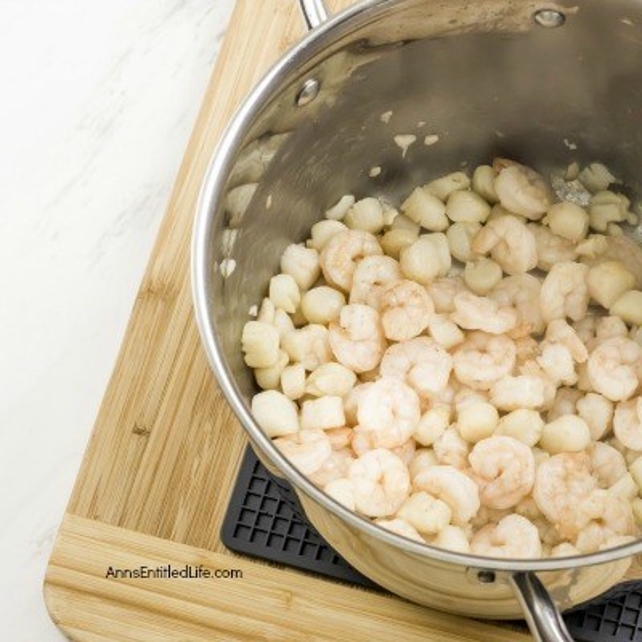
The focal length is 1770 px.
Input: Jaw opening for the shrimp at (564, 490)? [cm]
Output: 3.0 cm.
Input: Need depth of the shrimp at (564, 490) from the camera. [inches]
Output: 26.3 in.
